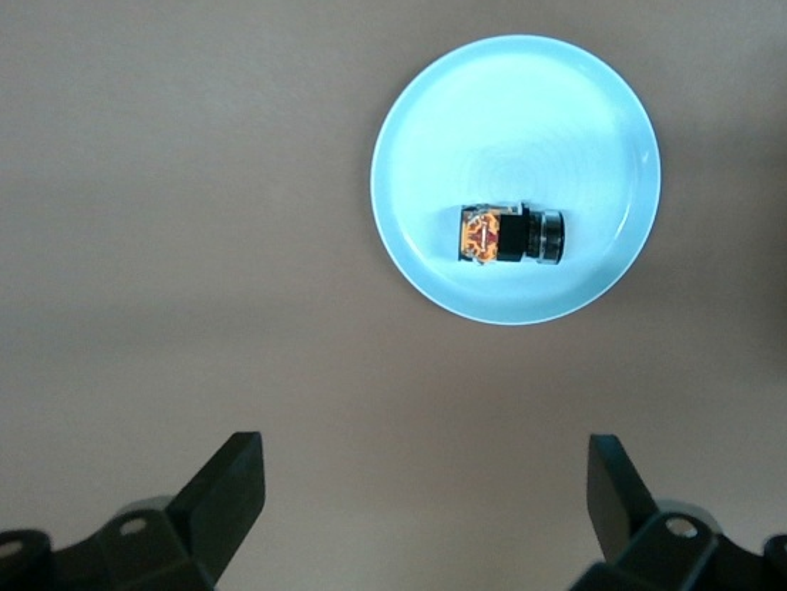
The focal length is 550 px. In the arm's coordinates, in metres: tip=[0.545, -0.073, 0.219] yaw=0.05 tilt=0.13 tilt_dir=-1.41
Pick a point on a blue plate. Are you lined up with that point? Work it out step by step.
Blue plate: at (514, 117)
Where the gripper would land: (439, 279)
Offset right in the picture ≈ 0.051 m
Offset up in the picture ≈ 0.107 m
Picture right, in the arm's axes = (cos(yaw), sin(yaw)) = (cos(0.05), sin(0.05)) = (0.999, 0.050)
Picture up, in the arm's axes = (-sin(yaw), cos(yaw)) = (-0.050, 0.999)
Move = offset right × picture right + offset up × picture up = 0.051 × (0.999, 0.050) + 0.107 × (-0.050, 0.999) = (0.046, 0.109) m
New position = tip + move = (0.545, -0.073) + (0.046, 0.109) = (0.591, 0.036) m
Distance to move = √(0.046² + 0.109²) = 0.118 m
Lined up (within 0.02 m)? 0.118 ≥ 0.02, so no
